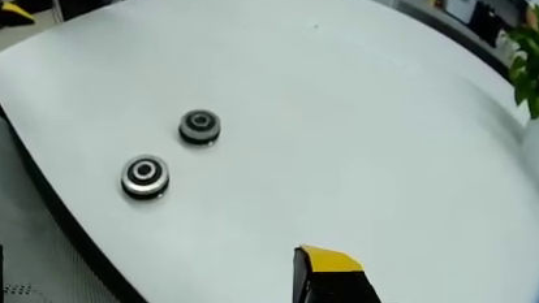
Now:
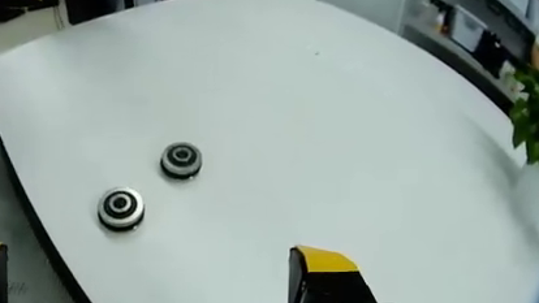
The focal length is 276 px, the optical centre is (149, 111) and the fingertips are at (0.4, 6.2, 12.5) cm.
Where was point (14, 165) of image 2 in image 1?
[28, 148]
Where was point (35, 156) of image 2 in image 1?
[49, 138]
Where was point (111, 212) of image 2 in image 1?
[135, 180]
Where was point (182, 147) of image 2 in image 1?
[201, 114]
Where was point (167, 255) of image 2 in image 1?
[190, 227]
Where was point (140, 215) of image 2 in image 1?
[165, 182]
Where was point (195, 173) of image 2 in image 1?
[215, 138]
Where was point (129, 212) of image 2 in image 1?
[154, 179]
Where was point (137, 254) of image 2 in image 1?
[162, 224]
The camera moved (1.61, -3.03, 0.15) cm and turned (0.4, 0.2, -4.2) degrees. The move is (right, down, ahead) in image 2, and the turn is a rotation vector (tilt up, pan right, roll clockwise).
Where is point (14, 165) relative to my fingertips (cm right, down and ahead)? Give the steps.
Same point in image 1: (28, 148)
Lens distortion: too large to triangulate
Estimated depth ~ 30.2 cm
Right of the camera ~ -16.3 cm
Down from the camera ~ 6.6 cm
Offset = (right, down, depth) - fingertips = (-16.3, 6.6, 30.2) - (0.4, 6.2, 12.5) = (-16.7, 0.4, 17.7) cm
Between the fingers? no
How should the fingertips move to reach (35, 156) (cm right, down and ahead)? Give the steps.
Same point in image 1: (49, 138)
Lens distortion: too large to triangulate
Estimated depth ~ 31.2 cm
Right of the camera ~ -13.8 cm
Down from the camera ~ 5.5 cm
Offset = (right, down, depth) - fingertips = (-13.8, 5.5, 31.2) - (0.4, 6.2, 12.5) = (-14.2, -0.7, 18.7) cm
Between the fingers? no
